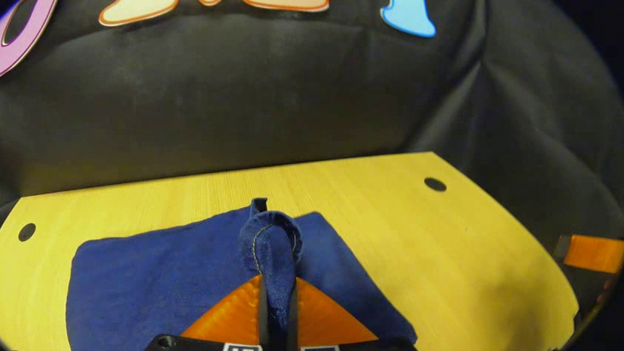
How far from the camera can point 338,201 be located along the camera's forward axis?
1.410 ft

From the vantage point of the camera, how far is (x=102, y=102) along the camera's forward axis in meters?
0.26

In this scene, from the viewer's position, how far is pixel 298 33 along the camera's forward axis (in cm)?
30.8

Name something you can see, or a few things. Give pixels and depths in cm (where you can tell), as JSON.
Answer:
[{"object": "yellow wooden table", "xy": [463, 264], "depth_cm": 30.3}, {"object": "denim", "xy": [271, 245]}]

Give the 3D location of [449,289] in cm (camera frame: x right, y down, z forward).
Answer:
(20.4, 18.0, 26.3)

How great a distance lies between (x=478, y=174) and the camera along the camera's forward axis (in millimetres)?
485

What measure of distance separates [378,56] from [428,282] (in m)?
0.42

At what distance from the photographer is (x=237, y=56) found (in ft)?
1.00

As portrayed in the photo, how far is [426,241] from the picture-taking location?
1.155 feet

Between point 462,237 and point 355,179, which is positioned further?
point 355,179

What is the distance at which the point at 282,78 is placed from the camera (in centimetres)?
35.3

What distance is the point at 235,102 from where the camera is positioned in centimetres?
35.6

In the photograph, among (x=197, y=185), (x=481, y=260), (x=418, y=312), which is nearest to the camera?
(x=418, y=312)

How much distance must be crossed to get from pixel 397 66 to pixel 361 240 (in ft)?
1.19

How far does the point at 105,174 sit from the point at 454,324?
65.8 centimetres

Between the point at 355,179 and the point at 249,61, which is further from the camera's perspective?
the point at 355,179

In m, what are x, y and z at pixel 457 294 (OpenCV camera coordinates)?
(0.218, 0.187, 0.254)

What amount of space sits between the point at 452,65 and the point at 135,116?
63.3cm
